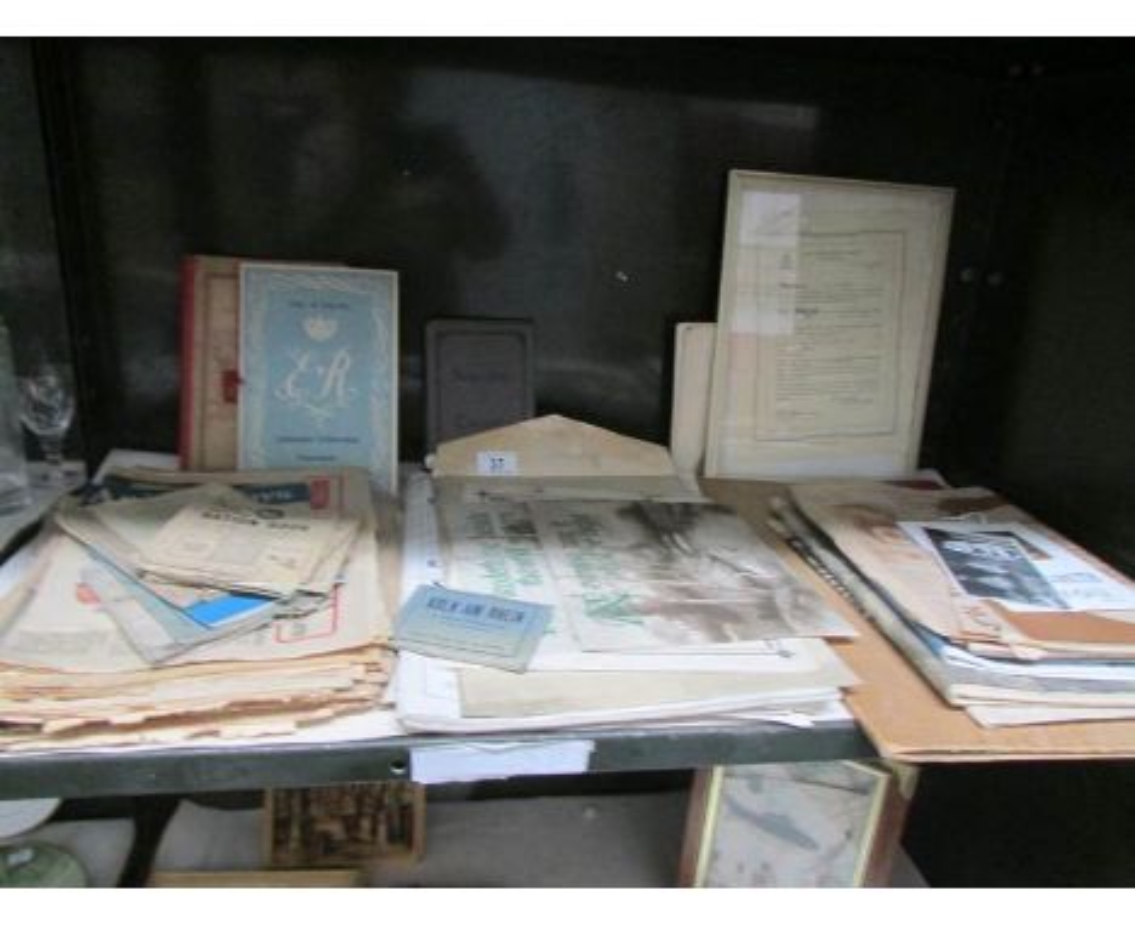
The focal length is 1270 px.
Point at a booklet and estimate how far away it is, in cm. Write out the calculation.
Location: (471, 627)
Opposite edges: (398, 620), (542, 634)
Apparent size = sqrt((542 - 398)^2 + (634 - 620)^2) = 145 px
Physical size: about 11.6 cm
Depth = focal length * physical size / apparent size = 1270 * 11.6 / 145 = 101.6 cm
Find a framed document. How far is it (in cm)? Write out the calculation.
Location: (825, 326)
Opposite edges: (796, 476), (852, 180)
Apparent size = sqrt((852 - 796)^2 + (476 - 180)^2) = 301 px
Physical size: about 32.7 cm
Depth = focal length * physical size / apparent size = 1270 * 32.7 / 301 = 138.0 cm
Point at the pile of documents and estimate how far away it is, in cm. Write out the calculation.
Location: (605, 610)
Opposite edges: (411, 581), (852, 634)
Apparent size = sqrt((852 - 411)^2 + (634 - 581)^2) = 444 px
Physical size: about 37.3 cm
Depth = focal length * physical size / apparent size = 1270 * 37.3 / 444 = 106.7 cm
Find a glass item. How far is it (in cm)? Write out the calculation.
Location: (49, 413)
Opposite edges: (44, 365), (54, 484)
Apparent size = sqrt((54 - 44)^2 + (484 - 365)^2) = 119 px
Physical size: about 12.0 cm
Depth = focal length * physical size / apparent size = 1270 * 12.0 / 119 = 128.1 cm
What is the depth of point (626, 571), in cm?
113.4
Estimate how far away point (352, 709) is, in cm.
95.4
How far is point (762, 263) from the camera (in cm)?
135.1
